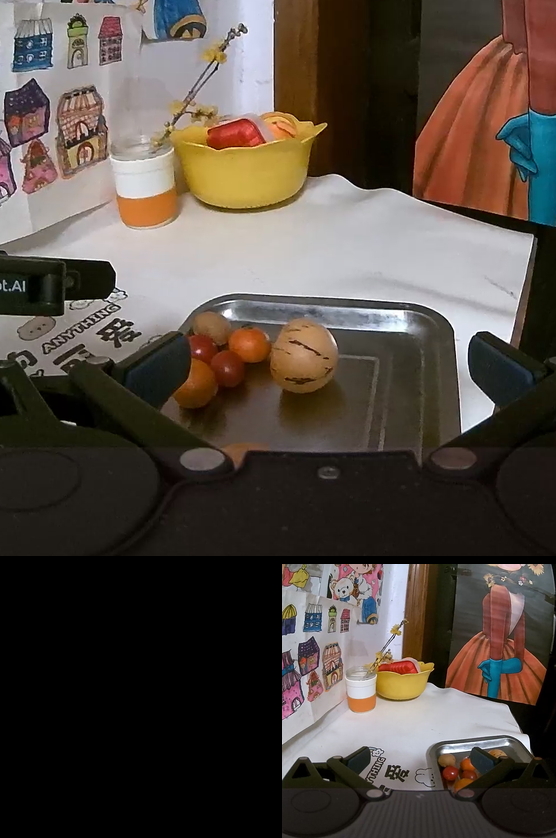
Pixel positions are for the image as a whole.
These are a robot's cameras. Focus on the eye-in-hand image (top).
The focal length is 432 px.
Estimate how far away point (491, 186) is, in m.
0.784
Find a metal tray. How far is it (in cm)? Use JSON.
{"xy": [405, 312], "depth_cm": 32.1}
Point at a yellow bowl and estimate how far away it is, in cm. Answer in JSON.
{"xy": [247, 171], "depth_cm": 50.5}
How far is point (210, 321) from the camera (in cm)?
30.7
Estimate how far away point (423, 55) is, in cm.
74.2
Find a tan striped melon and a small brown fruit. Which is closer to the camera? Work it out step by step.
Tan striped melon: pixel (303, 355), depth ≈ 24.7 cm
Small brown fruit: pixel (210, 327), depth ≈ 30.2 cm
Comparison: 24.7 < 30.2
Closer: tan striped melon
